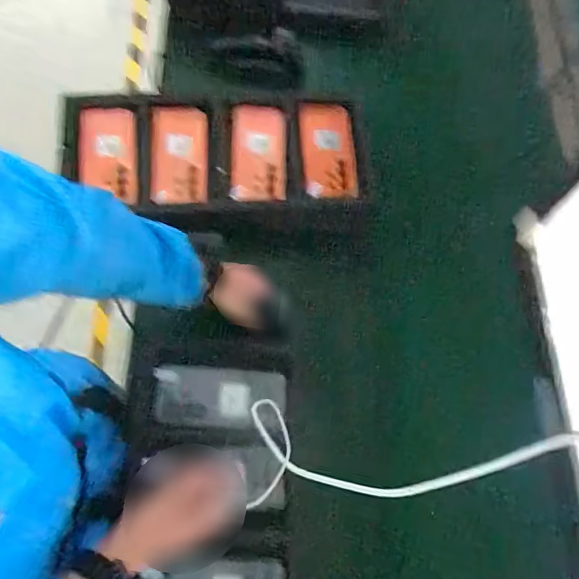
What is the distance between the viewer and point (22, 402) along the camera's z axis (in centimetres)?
38.0

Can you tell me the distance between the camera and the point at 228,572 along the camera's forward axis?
1.966 ft

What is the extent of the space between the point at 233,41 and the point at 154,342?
611 millimetres

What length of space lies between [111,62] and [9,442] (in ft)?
6.135

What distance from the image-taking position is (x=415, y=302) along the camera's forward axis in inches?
28.55

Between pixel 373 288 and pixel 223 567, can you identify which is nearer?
pixel 223 567

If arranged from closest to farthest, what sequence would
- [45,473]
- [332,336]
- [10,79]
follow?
[45,473] < [332,336] < [10,79]

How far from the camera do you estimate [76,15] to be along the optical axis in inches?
72.34

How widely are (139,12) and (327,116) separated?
1393 mm

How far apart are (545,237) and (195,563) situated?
0.534 meters

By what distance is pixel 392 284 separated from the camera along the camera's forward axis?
749mm

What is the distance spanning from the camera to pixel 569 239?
0.338 m

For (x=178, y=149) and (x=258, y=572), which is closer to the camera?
(x=258, y=572)

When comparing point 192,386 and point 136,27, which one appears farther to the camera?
point 136,27

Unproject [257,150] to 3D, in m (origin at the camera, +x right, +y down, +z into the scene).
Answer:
(-0.052, -0.222, 0.794)

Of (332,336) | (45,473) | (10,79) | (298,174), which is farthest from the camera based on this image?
(10,79)

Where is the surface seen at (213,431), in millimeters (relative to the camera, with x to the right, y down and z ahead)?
(-98, 185, 644)

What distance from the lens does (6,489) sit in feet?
1.151

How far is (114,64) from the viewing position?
1882 mm

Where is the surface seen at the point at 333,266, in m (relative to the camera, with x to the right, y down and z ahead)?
(0.068, -0.035, 0.765)

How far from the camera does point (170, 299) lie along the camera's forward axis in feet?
1.799

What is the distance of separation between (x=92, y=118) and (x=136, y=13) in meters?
1.342

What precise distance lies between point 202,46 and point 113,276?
2.215 ft
